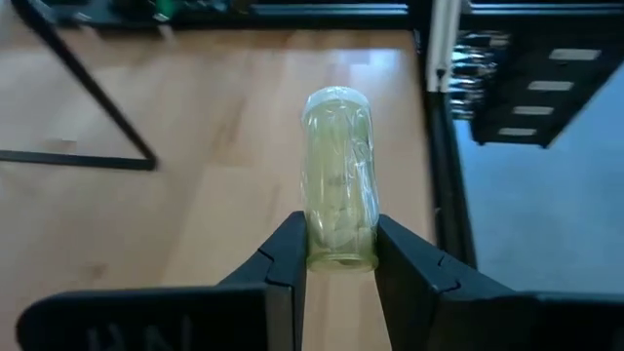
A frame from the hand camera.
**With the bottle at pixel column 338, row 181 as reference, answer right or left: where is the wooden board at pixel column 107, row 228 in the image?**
left

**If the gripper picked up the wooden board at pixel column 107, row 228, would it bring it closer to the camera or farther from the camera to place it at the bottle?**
closer

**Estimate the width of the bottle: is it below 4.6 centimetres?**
Yes

